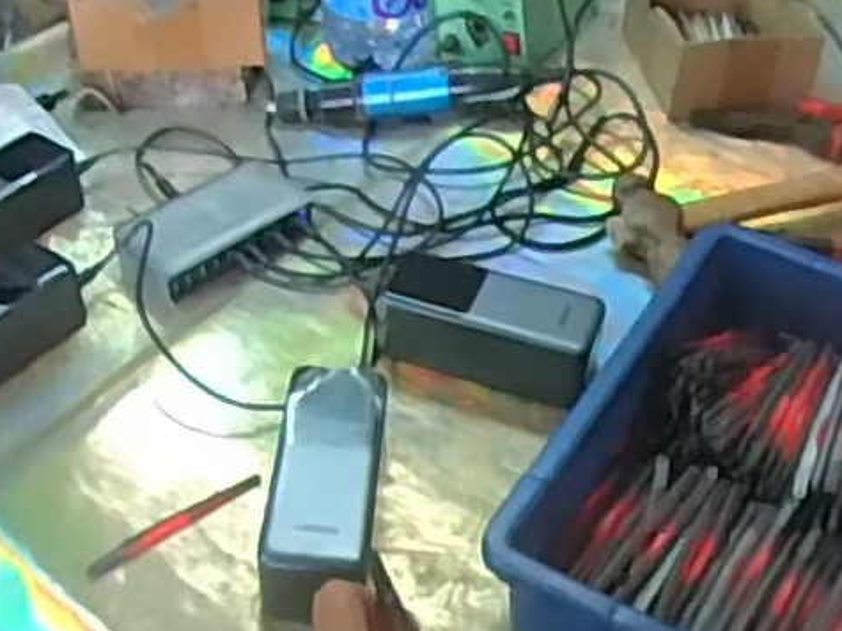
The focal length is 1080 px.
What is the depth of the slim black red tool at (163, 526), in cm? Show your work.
Opposite edges: (87, 575), (258, 474)
True size across the view ≈ 10.7 cm
Size in the image = √((258 − 87)² + (575 − 474)²) = 199 px
Depth = focal length × true size / size in the image = 1080 × 10.7 / 199 = 58.1 cm
